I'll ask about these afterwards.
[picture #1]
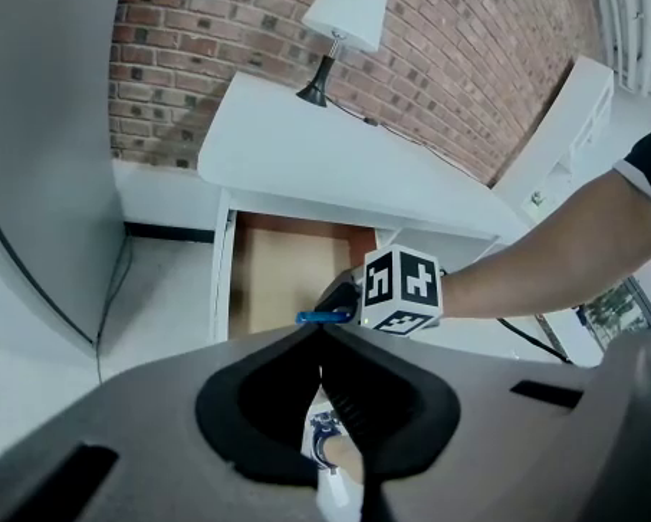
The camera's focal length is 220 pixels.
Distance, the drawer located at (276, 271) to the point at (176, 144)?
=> approximately 24.8 inches
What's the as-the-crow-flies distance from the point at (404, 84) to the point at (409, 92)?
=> approximately 1.8 inches
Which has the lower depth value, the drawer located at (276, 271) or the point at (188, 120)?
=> the drawer located at (276, 271)
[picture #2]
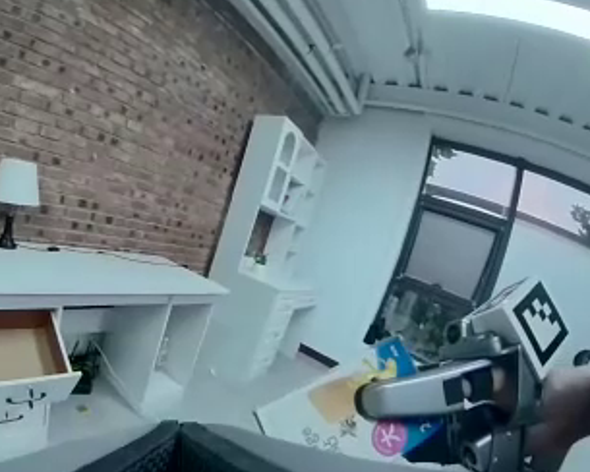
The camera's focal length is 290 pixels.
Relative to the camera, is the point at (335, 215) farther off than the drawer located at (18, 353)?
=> yes
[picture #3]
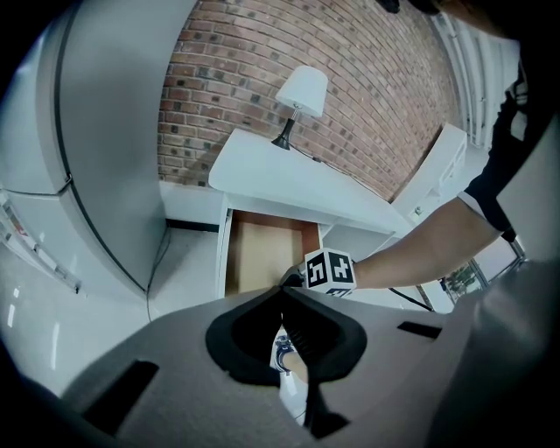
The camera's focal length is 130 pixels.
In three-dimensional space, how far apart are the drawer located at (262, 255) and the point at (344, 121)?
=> approximately 35.7 inches
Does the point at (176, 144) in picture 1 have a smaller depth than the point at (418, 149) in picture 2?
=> yes
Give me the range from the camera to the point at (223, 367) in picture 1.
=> approximately 2.5 inches
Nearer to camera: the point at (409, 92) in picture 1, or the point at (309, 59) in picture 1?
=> the point at (309, 59) in picture 1
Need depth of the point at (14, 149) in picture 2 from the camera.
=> approximately 33.6 inches
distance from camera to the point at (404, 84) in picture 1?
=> approximately 25.6 inches
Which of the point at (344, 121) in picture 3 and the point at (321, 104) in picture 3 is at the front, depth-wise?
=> the point at (321, 104) in picture 3
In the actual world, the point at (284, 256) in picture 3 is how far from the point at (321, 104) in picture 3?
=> approximately 25.3 inches
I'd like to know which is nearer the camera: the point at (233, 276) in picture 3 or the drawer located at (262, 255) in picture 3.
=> the point at (233, 276) in picture 3
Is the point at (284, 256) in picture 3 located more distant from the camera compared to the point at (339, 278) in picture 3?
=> yes
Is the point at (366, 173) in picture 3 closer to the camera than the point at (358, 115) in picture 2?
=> yes
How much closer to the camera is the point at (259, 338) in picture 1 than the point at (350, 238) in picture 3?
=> 31.2 inches
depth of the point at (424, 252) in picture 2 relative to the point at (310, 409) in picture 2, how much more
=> approximately 123.7 inches
